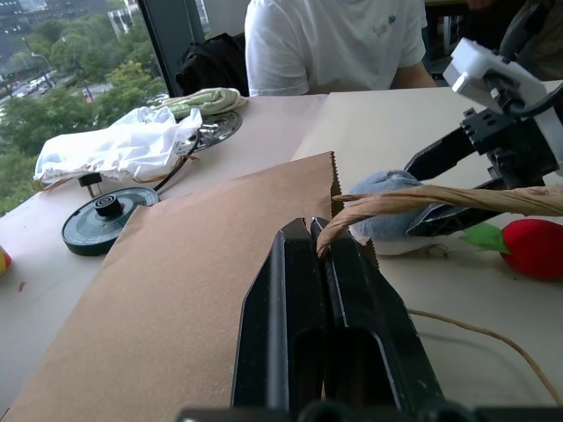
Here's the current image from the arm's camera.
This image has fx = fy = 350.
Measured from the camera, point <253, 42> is 77.8 centimeters away.
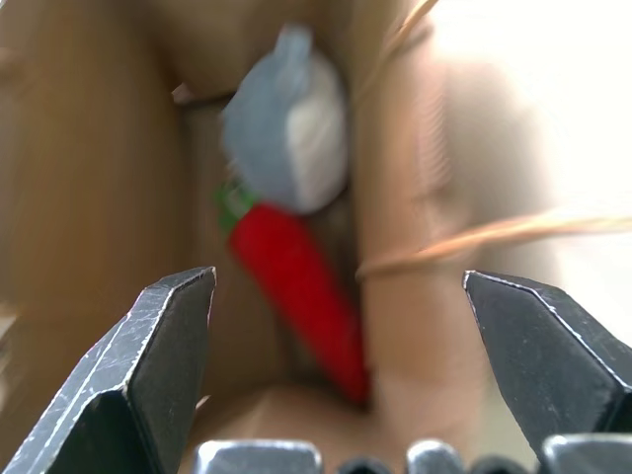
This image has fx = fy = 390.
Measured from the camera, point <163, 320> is 7.0 centimeters away.
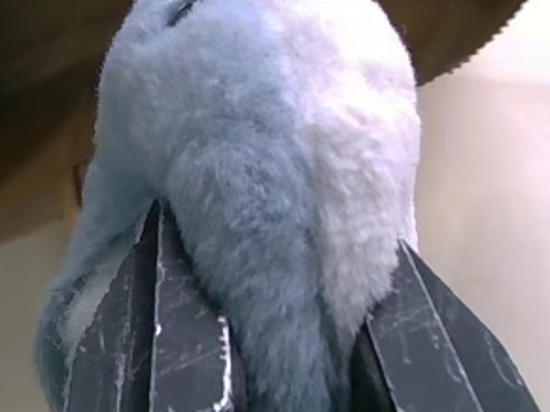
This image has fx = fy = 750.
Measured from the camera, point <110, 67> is 9.2 centimeters away.
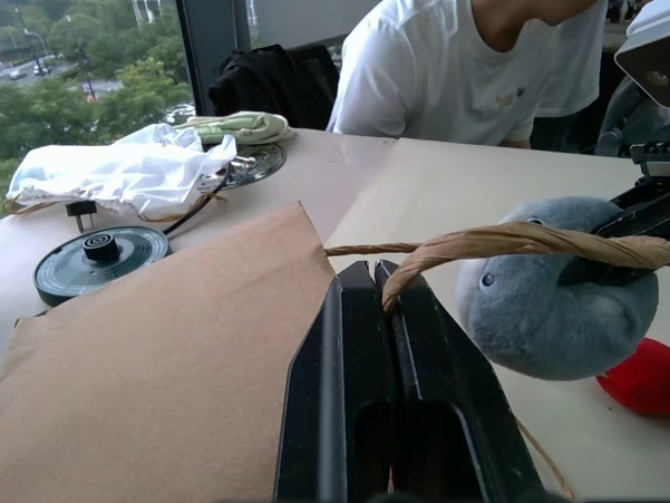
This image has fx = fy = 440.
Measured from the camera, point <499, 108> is 82.2 centimeters away.
